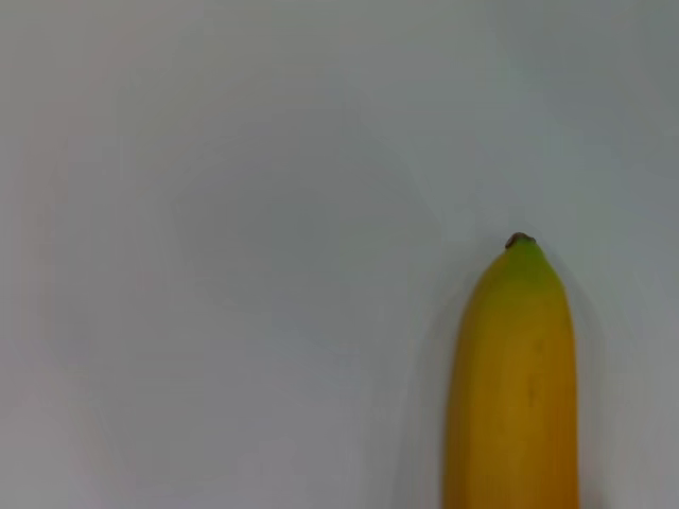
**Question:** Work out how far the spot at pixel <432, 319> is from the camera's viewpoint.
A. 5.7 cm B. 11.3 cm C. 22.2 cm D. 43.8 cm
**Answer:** C.

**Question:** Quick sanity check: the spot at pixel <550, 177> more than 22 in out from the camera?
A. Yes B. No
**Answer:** B.

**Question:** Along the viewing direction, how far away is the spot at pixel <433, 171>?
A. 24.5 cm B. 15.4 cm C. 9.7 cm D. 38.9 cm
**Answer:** A.

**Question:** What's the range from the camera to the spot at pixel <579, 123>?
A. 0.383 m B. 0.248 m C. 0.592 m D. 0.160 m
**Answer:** B.

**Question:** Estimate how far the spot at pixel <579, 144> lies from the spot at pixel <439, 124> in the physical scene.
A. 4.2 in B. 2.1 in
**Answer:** B.

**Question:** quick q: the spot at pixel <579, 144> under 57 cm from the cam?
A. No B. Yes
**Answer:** B.

